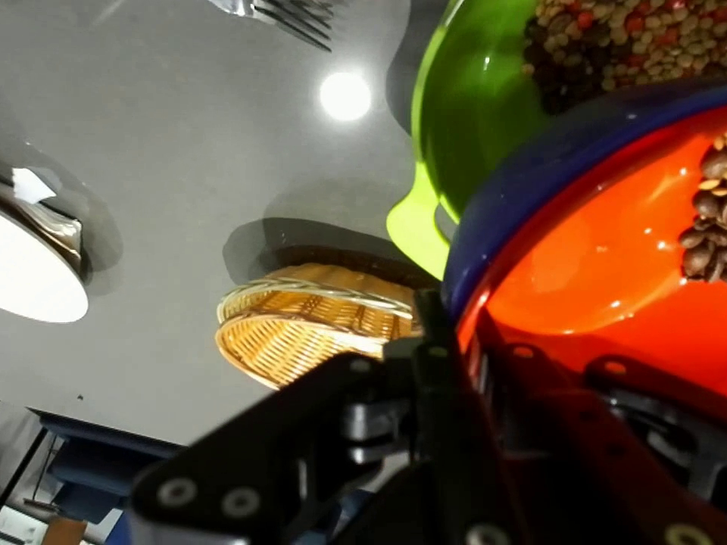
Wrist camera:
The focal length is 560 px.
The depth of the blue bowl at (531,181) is 5.0in.
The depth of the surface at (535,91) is 9.4in.
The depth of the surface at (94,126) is 14.4in.
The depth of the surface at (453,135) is 8.6in.
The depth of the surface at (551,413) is 3.9in.
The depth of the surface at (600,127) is 4.8in.
